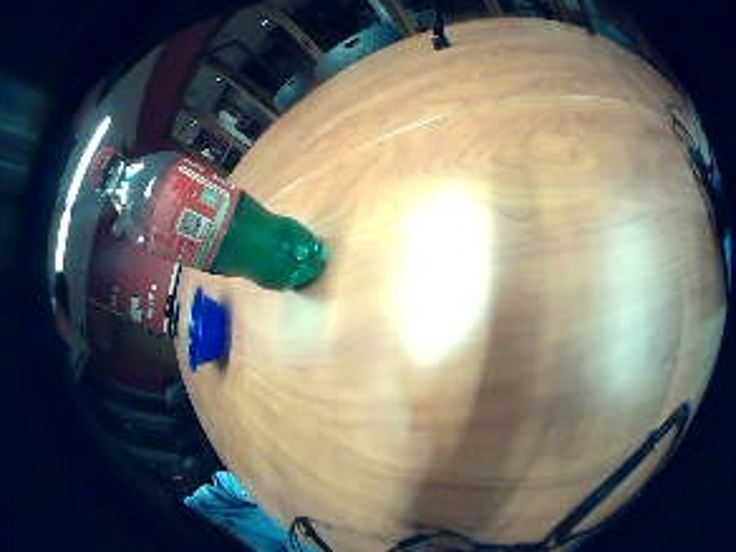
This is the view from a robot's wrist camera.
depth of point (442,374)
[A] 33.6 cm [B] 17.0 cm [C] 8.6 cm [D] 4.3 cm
[C]
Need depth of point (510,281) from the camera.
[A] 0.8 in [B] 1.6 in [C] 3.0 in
[C]
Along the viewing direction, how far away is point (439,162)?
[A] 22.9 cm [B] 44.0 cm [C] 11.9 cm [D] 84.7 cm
[C]
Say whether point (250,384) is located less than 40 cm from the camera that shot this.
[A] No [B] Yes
[B]
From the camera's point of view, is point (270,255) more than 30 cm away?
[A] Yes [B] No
[B]
